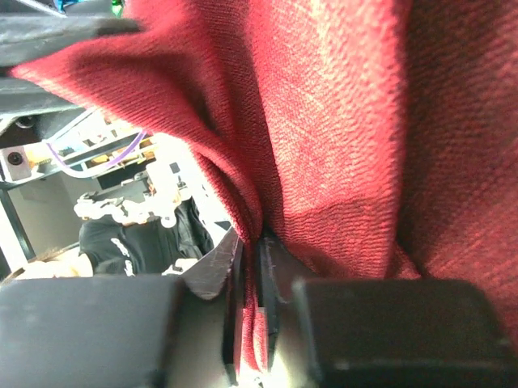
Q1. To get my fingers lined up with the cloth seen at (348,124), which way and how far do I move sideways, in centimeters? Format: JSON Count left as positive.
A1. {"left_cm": -2.2}

